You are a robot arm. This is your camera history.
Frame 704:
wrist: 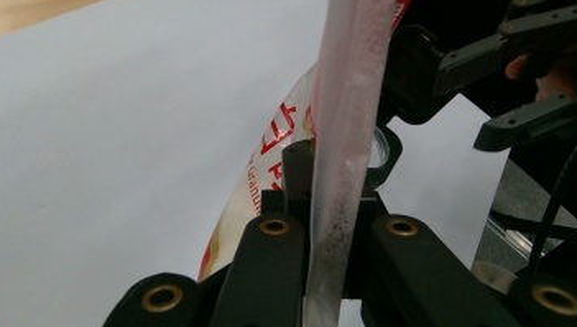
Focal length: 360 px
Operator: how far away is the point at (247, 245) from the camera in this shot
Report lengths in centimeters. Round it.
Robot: Its depth is about 7 cm.
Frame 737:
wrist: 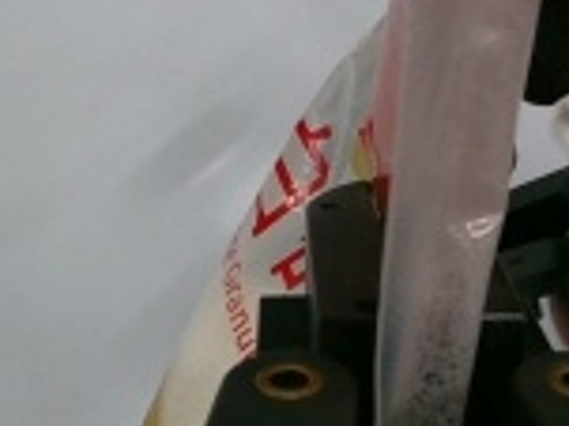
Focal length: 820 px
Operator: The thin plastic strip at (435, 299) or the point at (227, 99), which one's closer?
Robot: The thin plastic strip at (435, 299) is nearer.
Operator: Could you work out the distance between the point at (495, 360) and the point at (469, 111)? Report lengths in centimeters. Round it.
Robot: 3 cm
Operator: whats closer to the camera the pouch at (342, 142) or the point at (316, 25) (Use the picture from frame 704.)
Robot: Looks like the pouch at (342, 142).
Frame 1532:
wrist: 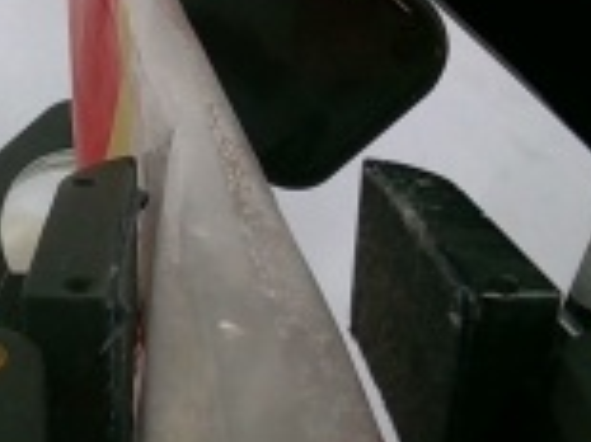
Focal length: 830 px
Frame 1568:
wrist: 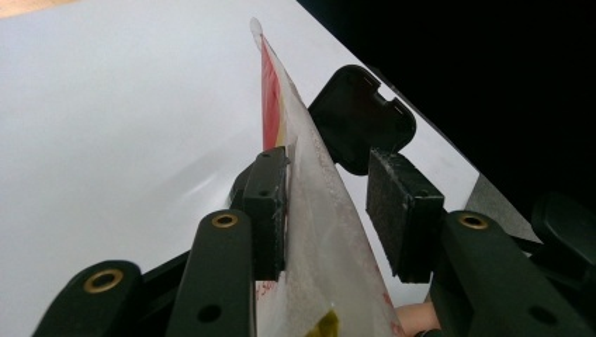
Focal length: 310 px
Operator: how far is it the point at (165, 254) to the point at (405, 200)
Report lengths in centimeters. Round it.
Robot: About 23 cm, straight-line.
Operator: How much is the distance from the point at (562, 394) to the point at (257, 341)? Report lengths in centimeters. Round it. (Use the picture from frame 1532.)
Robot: Around 3 cm.
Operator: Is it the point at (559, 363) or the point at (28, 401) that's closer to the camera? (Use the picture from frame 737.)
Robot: It's the point at (559, 363).
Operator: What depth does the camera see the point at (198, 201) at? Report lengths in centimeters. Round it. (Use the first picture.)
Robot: 32 cm from the camera.
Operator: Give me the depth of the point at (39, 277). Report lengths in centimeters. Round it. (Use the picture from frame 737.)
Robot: Looks like 33 cm.
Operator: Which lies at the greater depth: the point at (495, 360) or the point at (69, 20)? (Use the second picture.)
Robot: The point at (69, 20) is further.
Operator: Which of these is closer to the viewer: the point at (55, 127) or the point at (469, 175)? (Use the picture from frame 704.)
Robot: Going with the point at (55, 127).
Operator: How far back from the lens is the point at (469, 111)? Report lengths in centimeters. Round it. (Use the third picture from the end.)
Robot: Looks like 7 cm.
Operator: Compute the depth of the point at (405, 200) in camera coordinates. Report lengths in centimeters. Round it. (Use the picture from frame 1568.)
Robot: 8 cm.
